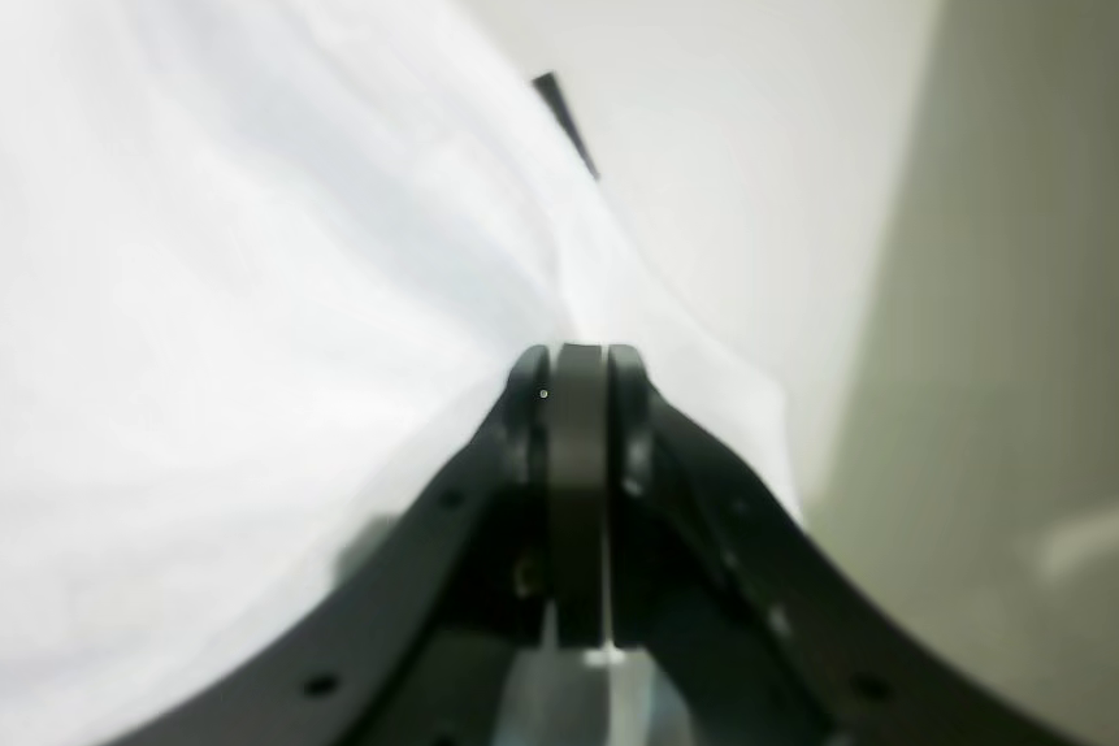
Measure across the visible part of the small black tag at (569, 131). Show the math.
Physical size ~ 1.7 cm
Edge pixels: (541, 74), (592, 176)
Size in the image = sqrt((592 - 541)**2 + (176 - 74)**2) = 114 px
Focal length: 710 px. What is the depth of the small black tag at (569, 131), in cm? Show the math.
Distance from the camera = focal length * physical size / size in the image = 710 * 1.7 / 114 = 10.6 cm
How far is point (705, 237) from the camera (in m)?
0.12
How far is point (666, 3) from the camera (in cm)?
12.0
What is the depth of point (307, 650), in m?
0.06
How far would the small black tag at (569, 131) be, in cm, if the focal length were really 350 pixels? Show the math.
Distance from the camera = focal length * physical size / size in the image = 350 * 1.7 / 114 = 5.2 cm
